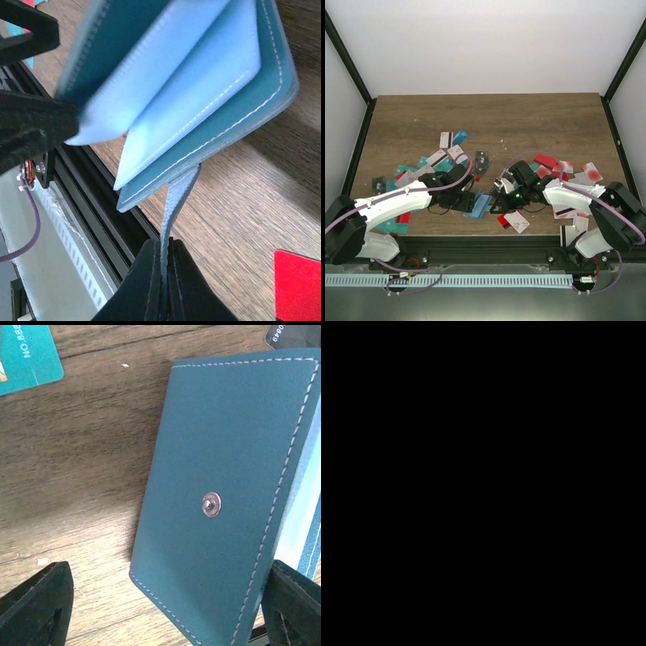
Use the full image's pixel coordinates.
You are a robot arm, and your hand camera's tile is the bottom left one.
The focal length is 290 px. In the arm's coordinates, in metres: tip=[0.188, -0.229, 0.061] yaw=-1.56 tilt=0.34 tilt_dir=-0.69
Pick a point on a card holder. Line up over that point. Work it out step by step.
Card holder: pixel (220, 478)
Going straight down, the gripper lands at: (150, 540)
Gap right in the picture: about 0.020 m
Gap up in the picture: about 0.032 m
Picture right, in the arm's axes = (cos(yaw), sin(yaw)) = (cos(-1.56), sin(-1.56)) = (0.011, -1.000)
Picture up, in the arm's axes = (-sin(yaw), cos(yaw)) = (1.000, 0.011)
Move = gap right * picture right + gap up * picture up = 0.020 * (0.011, -1.000) + 0.032 * (1.000, 0.011) = (0.032, -0.020) m
New position = tip + move = (0.188, -0.229) + (0.032, -0.020) = (0.220, -0.249) m
Length of the move = sqrt(0.032^2 + (-0.020)^2) = 0.038 m
Lined up to begin with (within 0.02 m)? 0.038 >= 0.02, so no
